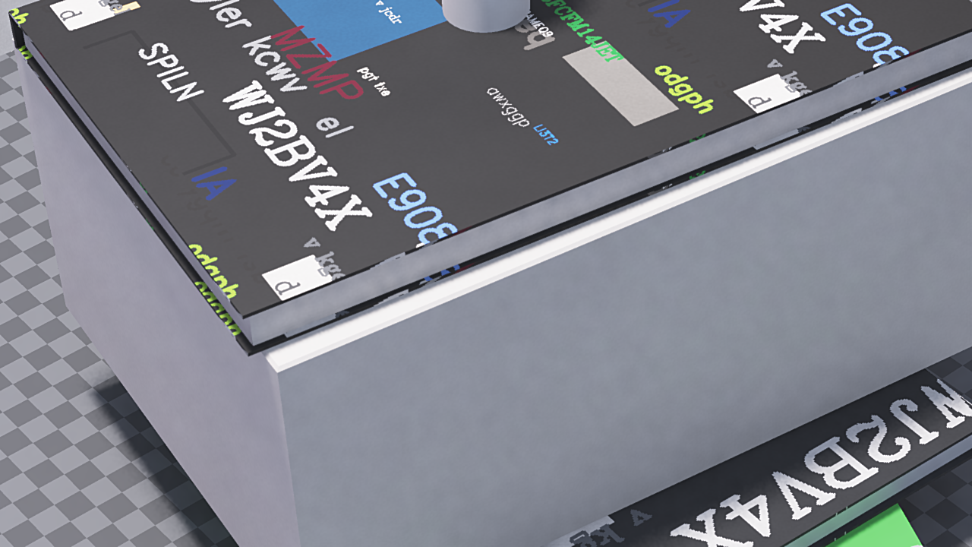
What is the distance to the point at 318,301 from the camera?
0.56 meters

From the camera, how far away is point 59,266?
2.296 ft

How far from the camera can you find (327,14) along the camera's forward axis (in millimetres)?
633

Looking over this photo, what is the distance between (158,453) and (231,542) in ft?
0.14

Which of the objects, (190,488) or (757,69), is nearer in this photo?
(757,69)

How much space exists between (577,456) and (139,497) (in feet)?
0.46

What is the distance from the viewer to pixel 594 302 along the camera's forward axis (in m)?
0.59

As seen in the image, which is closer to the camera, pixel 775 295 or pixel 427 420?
pixel 427 420

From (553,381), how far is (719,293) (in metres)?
0.05

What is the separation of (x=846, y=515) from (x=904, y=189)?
0.271 ft

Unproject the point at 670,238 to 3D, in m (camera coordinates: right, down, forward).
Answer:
(0.042, -0.008, 0.596)

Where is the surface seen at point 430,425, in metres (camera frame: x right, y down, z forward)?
(-0.012, 0.034, 0.589)

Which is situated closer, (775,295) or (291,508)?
(291,508)

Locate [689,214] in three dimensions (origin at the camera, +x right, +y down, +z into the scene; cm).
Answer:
(4.7, -1.3, 59.5)

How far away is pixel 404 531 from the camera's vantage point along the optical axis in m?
0.60

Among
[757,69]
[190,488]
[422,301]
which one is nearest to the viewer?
[422,301]

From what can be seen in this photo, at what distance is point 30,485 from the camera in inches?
27.79

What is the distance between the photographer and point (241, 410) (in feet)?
1.94

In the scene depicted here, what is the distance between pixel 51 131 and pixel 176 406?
0.08 meters

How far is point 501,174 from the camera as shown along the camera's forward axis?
0.58m

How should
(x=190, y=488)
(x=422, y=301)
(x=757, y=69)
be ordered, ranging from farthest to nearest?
(x=190, y=488), (x=757, y=69), (x=422, y=301)

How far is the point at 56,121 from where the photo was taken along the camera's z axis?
644 millimetres

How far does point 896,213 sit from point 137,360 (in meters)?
0.19
